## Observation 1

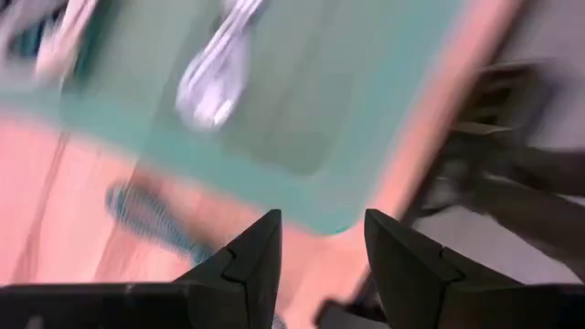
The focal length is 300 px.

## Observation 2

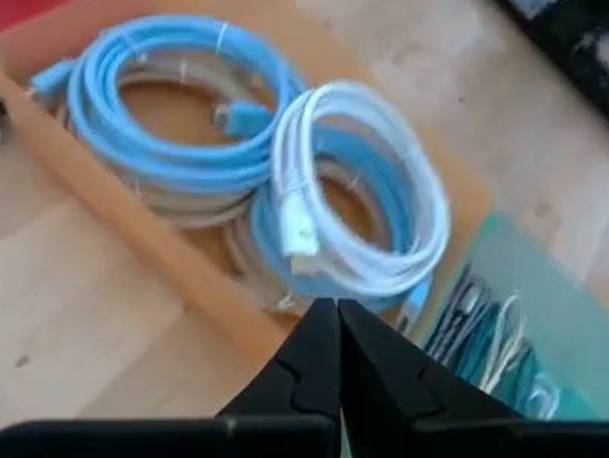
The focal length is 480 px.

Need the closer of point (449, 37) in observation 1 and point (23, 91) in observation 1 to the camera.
point (23, 91) in observation 1

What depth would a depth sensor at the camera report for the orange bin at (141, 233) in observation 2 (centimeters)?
24.2

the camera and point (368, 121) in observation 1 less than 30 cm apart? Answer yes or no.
Yes.

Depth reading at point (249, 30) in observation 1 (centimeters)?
16.9

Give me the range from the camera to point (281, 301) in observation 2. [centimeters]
26.7

